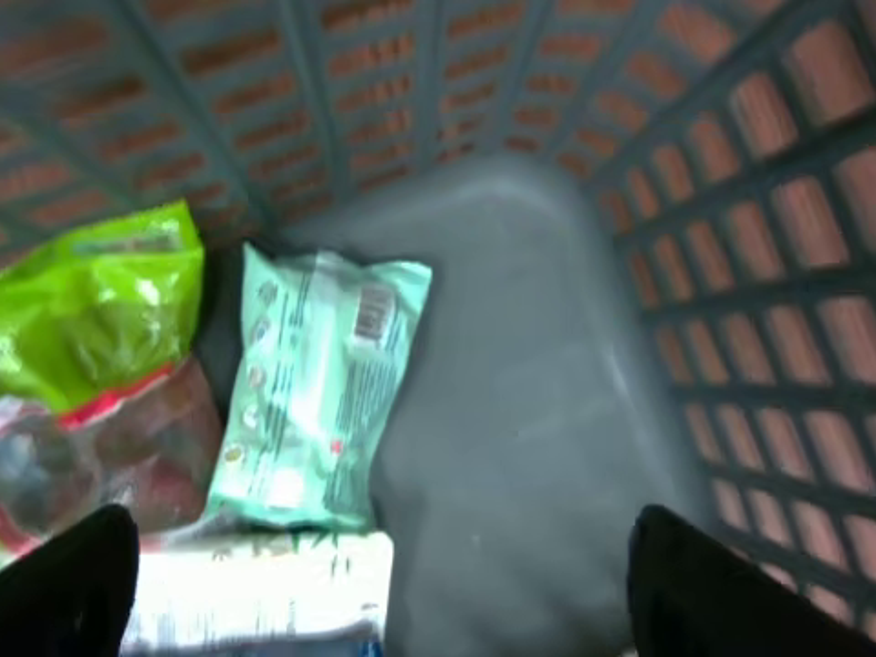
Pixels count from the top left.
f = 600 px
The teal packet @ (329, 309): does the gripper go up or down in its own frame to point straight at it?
down

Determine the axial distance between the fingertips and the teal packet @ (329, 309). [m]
~0.152 meters

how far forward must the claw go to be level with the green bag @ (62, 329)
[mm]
~137 millimeters

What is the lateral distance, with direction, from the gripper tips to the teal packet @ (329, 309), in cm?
1.8 centimeters to the left

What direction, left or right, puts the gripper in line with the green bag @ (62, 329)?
left

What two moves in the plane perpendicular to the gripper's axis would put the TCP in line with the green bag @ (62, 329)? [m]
0.121 meters to the left and 0.029 meters down

